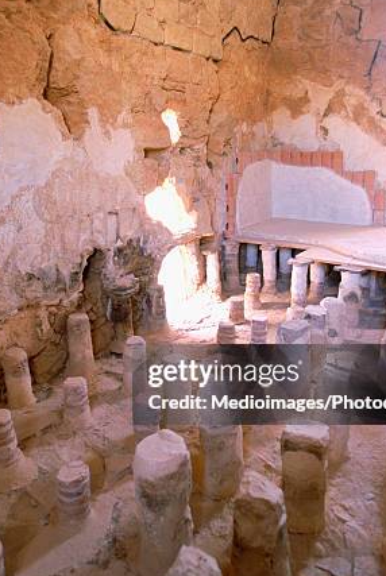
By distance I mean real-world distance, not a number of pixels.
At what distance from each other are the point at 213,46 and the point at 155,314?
2565 millimetres

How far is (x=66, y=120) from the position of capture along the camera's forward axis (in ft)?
10.6

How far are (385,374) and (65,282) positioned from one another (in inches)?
86.8

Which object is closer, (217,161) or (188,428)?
(188,428)

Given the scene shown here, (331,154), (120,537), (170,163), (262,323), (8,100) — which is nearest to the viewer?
(120,537)

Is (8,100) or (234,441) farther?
(8,100)

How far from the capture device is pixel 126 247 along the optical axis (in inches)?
158

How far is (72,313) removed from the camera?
360 cm

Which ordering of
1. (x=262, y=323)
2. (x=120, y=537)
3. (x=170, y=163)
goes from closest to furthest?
1. (x=120, y=537)
2. (x=262, y=323)
3. (x=170, y=163)

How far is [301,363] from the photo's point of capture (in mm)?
3006

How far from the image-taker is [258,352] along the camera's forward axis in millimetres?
3297

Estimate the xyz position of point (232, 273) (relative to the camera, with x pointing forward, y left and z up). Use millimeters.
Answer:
(5351, -437, 170)

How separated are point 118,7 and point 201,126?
1460 mm

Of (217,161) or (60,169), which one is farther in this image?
(217,161)

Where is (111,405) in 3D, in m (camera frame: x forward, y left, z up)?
(3.19, 0.52, -0.74)

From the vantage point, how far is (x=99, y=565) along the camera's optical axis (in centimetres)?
211

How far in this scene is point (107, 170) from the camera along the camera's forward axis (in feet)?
12.0

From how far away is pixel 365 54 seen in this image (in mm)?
4971

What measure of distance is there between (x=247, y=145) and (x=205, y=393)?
3.34 meters

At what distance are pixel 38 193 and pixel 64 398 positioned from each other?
1.32 m

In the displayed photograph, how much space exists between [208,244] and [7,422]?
10.1 ft

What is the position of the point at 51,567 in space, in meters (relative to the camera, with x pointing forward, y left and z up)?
(2.09, 0.57, -1.13)

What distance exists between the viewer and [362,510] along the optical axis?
2.33m
